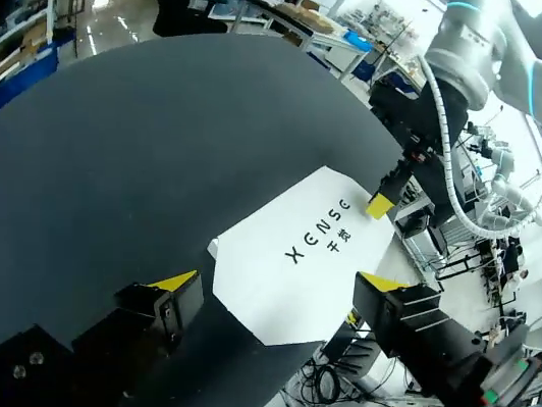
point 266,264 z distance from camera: 21.0 centimetres
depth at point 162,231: 21.7 centimetres
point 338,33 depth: 127.6 centimetres
